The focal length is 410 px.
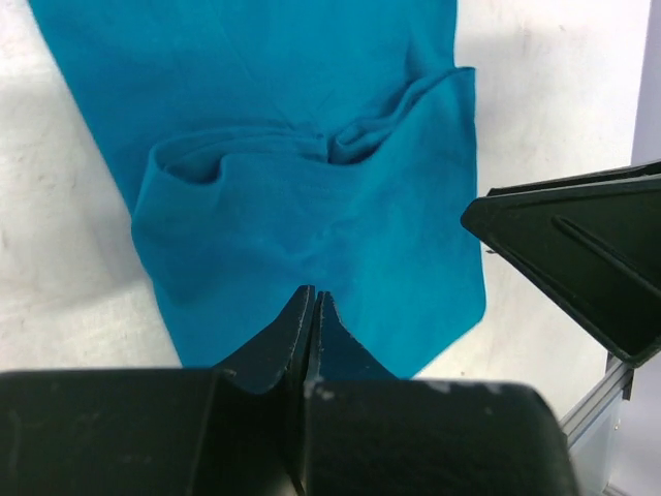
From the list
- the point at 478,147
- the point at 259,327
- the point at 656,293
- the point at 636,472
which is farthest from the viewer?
the point at 636,472

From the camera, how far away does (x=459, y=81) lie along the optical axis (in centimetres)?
27.0

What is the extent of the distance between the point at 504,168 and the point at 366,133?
0.158 m

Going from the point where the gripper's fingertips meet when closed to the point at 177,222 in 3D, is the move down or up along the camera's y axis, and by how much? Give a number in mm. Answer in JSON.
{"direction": "up", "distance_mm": 31}

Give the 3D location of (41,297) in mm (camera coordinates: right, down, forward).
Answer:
(-118, 18, 165)

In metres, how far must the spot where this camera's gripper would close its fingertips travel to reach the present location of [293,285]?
0.082

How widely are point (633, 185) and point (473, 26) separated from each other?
19.5 cm

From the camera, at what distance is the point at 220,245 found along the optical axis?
198 millimetres

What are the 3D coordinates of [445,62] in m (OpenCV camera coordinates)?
(0.077, -0.125, 0.266)

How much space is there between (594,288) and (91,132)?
206 mm

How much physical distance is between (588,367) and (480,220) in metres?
0.493

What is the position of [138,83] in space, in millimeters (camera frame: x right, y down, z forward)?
(-78, -70, 165)

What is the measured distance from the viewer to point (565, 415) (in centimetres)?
52.5

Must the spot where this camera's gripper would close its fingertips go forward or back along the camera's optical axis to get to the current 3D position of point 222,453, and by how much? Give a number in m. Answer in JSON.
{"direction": "back", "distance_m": 0.110}

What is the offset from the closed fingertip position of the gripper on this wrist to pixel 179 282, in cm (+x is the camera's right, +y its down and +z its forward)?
(-6.5, -0.3, 4.1)

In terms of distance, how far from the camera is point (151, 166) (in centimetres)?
17.0

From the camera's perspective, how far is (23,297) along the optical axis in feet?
0.530

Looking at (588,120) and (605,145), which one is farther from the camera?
(605,145)

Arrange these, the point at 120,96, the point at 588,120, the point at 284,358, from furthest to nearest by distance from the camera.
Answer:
the point at 588,120 → the point at 120,96 → the point at 284,358

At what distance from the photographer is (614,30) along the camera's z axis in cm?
39.1

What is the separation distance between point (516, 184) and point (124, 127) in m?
0.306

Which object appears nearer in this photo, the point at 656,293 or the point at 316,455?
the point at 316,455

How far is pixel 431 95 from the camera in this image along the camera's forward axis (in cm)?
25.6

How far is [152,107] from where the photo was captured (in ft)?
0.556

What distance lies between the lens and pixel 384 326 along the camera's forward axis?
0.284m

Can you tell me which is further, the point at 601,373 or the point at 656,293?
the point at 601,373

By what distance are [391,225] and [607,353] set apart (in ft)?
1.676
